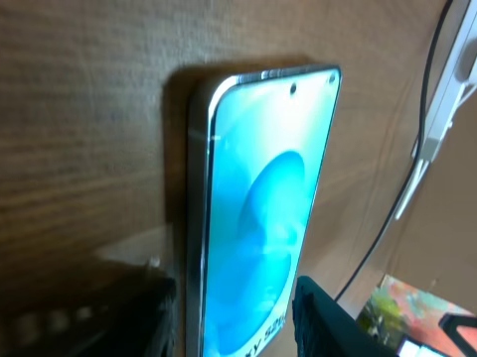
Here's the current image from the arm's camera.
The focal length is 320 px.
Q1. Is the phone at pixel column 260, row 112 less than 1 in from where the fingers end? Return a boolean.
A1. false

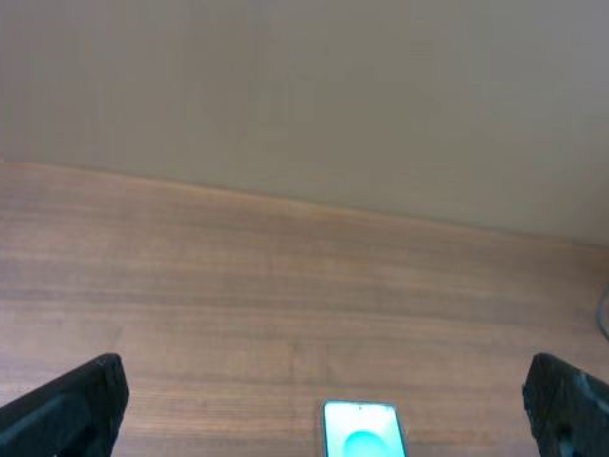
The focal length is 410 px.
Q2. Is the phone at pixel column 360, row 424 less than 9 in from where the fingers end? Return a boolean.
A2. false

